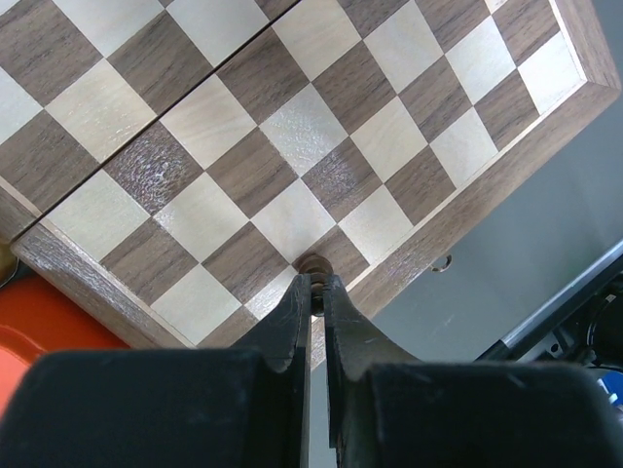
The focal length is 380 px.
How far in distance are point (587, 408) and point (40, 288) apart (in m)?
0.199

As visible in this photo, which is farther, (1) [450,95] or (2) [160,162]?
(1) [450,95]

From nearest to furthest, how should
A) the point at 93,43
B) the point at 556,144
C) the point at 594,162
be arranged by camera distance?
1. the point at 93,43
2. the point at 556,144
3. the point at 594,162

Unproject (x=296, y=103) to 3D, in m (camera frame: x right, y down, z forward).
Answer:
(-0.009, -0.059, 0.170)

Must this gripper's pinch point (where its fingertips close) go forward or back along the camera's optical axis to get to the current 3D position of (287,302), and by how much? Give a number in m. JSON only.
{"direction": "back", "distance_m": 0.039}

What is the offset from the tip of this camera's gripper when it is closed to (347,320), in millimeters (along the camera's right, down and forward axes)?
(7, 2, -53)

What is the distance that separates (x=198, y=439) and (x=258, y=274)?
0.157 m

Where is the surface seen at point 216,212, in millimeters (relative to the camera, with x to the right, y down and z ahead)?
(-45, -10, 173)

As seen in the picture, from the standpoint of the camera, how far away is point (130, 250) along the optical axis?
0.549ft

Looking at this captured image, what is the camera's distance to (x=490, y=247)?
0.247 meters

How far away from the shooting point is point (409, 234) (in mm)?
202

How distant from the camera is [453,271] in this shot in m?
0.244

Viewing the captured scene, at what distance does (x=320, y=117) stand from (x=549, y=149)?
13.4cm

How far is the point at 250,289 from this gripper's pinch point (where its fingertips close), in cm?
5.0

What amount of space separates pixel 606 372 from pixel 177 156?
35.3 cm

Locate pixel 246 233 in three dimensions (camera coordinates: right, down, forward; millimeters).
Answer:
(-33, -1, 179)

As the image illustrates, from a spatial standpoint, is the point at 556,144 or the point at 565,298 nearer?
the point at 556,144

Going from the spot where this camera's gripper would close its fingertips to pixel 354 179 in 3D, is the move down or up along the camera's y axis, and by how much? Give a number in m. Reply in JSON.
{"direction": "up", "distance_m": 0.046}

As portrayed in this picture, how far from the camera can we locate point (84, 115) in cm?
15.1

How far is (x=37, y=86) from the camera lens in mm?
145

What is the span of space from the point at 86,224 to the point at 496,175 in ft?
0.668

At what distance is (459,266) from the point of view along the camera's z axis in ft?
0.802

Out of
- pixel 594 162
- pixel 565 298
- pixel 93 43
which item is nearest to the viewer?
pixel 93 43

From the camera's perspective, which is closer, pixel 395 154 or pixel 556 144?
pixel 395 154

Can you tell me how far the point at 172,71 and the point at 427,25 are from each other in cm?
11.7

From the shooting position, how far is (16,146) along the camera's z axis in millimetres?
147

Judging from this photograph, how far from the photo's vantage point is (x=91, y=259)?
0.164m
